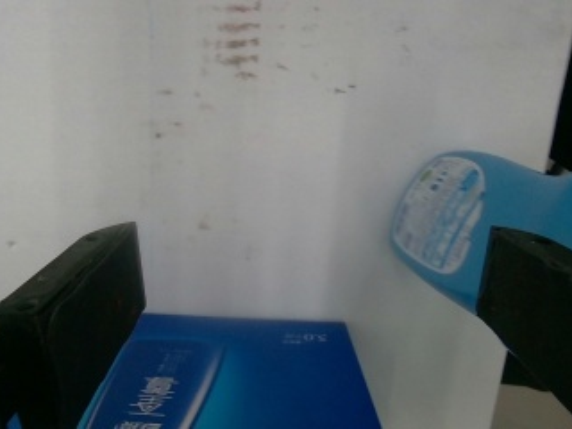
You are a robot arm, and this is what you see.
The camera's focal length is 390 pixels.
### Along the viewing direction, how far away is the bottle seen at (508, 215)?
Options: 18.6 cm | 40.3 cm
18.6 cm

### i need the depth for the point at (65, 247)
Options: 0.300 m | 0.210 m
0.300 m

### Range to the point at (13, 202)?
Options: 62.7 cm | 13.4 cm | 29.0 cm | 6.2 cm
29.0 cm

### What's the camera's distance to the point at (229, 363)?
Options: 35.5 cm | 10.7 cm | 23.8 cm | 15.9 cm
23.8 cm

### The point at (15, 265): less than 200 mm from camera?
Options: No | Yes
No

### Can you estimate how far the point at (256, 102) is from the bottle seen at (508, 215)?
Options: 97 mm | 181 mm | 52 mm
181 mm

